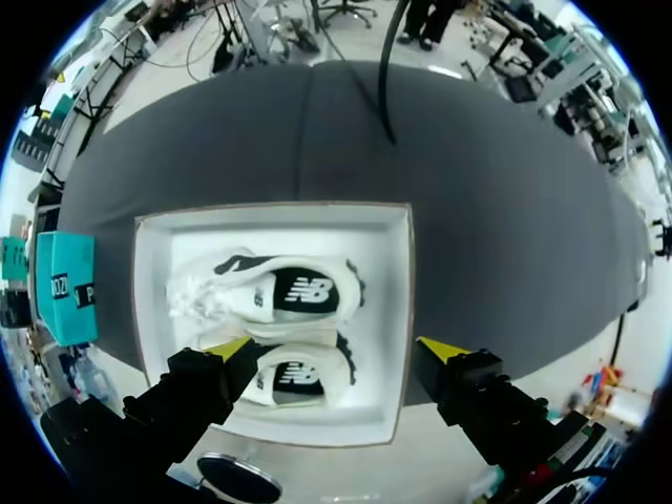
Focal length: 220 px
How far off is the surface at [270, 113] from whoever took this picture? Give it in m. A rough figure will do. 0.34 metres
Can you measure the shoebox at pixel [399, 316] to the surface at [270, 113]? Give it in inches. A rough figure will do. 16 inches
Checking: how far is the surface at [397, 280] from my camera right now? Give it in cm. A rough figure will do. 24 centimetres
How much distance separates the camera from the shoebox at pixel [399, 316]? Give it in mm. 227 millimetres
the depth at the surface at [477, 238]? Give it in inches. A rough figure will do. 13 inches
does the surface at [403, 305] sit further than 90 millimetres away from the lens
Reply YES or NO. YES
